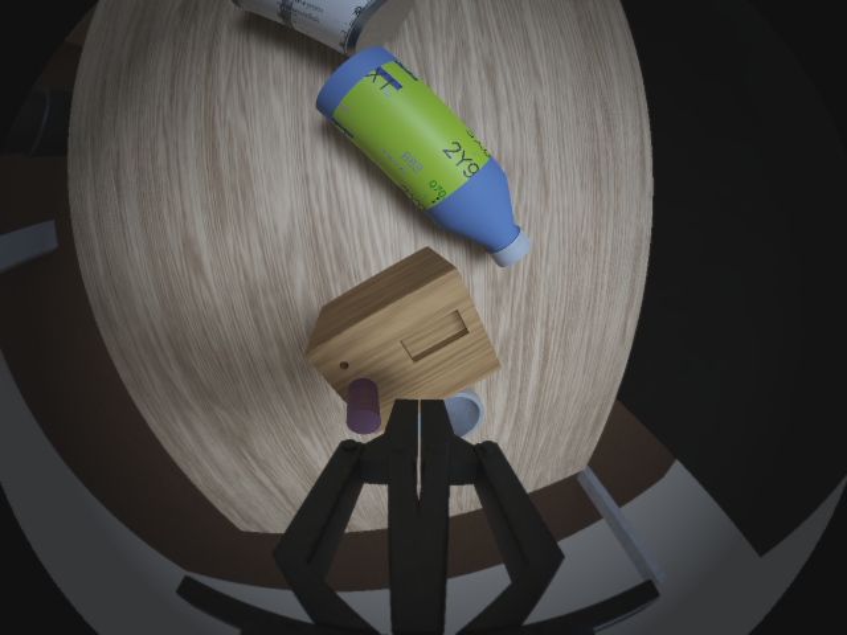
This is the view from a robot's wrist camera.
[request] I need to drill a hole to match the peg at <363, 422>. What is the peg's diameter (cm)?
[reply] 1.8 cm.
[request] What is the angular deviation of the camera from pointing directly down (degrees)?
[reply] 25 degrees.
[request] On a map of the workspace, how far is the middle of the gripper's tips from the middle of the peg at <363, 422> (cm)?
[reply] 3.5 cm.
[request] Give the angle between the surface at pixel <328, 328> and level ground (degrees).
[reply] 90 degrees.
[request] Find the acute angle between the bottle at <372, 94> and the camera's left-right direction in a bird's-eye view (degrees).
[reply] 47 degrees.
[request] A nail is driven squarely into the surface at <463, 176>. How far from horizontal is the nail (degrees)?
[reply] 86 degrees.
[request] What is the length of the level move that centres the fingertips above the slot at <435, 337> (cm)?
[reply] 1.9 cm.
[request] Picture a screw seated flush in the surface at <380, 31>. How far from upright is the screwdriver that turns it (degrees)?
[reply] 90 degrees.
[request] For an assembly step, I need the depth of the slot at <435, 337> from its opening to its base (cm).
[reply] 0.7 cm.
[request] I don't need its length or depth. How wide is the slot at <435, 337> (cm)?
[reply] 1.7 cm.
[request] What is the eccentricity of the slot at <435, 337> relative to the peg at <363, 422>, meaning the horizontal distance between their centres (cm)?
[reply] 5.3 cm.
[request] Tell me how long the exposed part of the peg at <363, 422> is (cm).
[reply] 2.7 cm.
